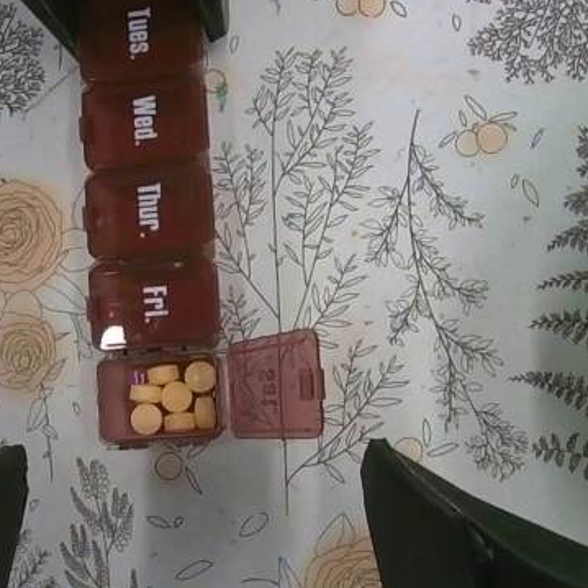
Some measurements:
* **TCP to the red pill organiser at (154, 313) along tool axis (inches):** 2.3
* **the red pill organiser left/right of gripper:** left
